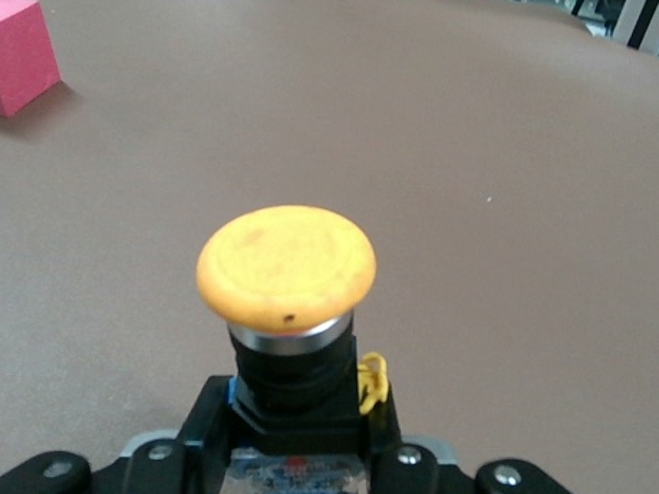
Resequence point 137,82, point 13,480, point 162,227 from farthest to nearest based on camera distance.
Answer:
1. point 137,82
2. point 162,227
3. point 13,480

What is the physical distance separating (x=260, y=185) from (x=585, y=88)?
0.953ft

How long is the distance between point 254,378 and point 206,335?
0.129 meters

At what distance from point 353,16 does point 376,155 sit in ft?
0.772

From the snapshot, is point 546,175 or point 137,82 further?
point 137,82

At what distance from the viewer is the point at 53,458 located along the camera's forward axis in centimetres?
11.2

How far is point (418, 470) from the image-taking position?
11.5 cm

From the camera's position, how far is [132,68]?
43.0 centimetres

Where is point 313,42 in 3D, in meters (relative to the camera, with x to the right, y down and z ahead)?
(-0.014, -0.180, 0.482)

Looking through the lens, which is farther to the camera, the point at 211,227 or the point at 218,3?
the point at 218,3

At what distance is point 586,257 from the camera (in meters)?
0.302

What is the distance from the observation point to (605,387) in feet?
0.800

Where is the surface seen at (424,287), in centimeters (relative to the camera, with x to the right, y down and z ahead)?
(4.8, 2.0, 28.0)

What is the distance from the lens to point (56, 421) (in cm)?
22.0

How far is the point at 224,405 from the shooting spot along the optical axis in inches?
5.83

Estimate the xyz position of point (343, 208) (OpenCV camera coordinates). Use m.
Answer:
(0.008, -0.022, 0.321)

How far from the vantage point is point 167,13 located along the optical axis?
51.2cm

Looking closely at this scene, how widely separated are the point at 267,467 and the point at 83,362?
12.9 cm

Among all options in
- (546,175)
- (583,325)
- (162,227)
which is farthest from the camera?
(546,175)

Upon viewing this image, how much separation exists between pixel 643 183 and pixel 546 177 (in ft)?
0.213

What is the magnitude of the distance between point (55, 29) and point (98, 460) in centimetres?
40.8

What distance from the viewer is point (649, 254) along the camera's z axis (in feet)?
1.004

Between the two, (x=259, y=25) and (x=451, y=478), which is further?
(x=259, y=25)
